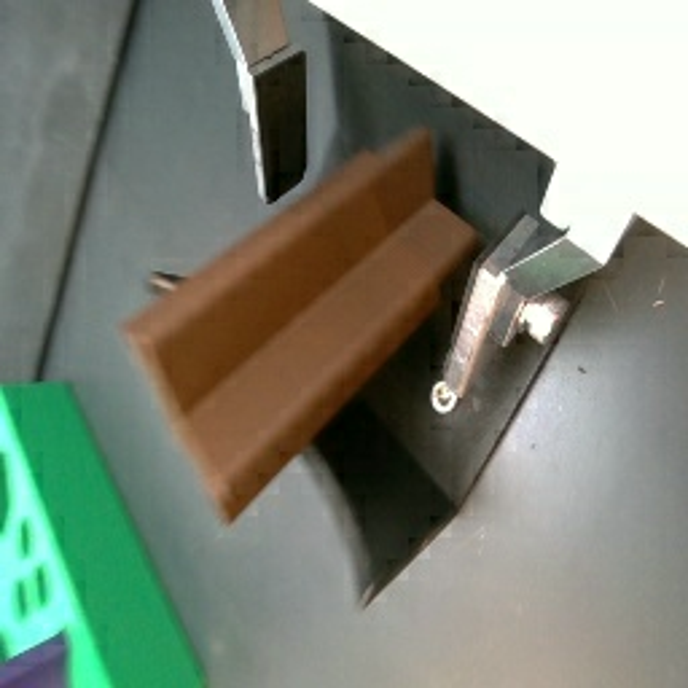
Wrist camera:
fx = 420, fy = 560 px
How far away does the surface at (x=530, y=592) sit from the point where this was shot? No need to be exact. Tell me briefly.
I'd say 16 cm.
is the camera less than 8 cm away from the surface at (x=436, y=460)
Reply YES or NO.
NO.
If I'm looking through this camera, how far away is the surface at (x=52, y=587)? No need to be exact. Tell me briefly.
Somewhere near 26 cm.
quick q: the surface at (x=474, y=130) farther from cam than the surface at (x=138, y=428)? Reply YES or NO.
NO.
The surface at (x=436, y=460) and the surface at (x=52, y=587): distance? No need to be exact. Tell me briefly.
Looks like 25 cm.
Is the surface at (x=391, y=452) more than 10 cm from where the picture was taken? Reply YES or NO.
YES.
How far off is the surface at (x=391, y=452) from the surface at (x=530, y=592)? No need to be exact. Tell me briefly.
They're about 6 cm apart.
